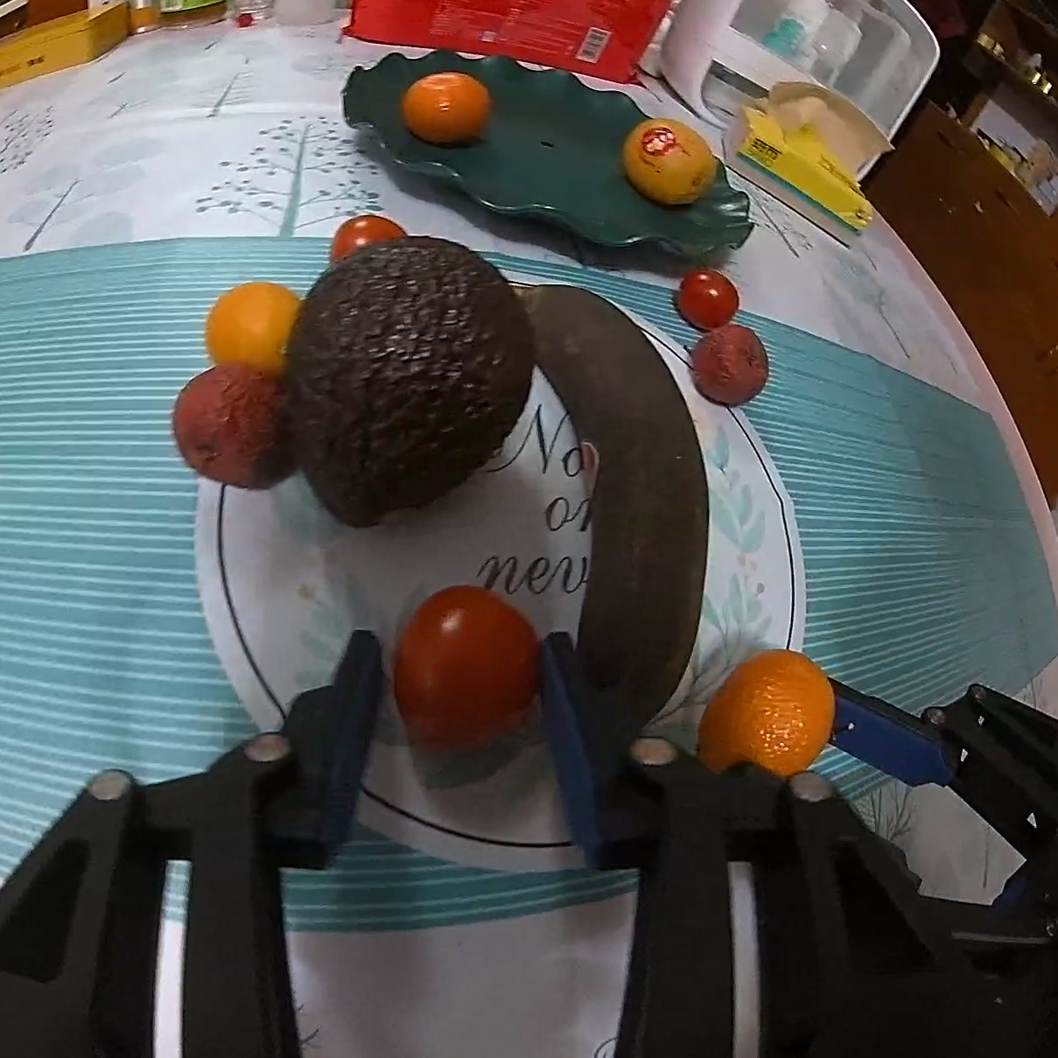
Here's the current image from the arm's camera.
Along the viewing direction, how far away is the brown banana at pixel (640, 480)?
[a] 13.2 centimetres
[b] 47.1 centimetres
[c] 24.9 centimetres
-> a
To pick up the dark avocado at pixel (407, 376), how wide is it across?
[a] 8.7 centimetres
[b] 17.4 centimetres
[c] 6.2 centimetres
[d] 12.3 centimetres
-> c
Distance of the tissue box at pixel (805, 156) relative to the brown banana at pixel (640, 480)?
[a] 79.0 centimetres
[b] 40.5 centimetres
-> b
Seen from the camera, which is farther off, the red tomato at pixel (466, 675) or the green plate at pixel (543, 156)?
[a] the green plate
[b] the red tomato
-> a
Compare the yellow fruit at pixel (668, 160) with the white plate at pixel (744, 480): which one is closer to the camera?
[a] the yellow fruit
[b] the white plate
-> b
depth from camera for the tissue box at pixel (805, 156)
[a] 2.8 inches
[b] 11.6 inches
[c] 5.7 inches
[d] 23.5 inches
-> b
